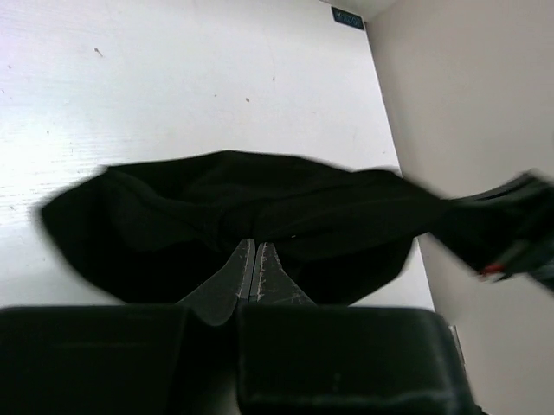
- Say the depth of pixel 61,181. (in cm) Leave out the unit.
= 33.4
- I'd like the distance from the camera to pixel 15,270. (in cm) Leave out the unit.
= 30.0
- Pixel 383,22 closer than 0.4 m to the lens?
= No
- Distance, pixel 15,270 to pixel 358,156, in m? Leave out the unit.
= 0.554
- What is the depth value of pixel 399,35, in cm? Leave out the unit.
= 71.4
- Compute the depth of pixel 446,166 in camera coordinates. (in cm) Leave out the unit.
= 69.7
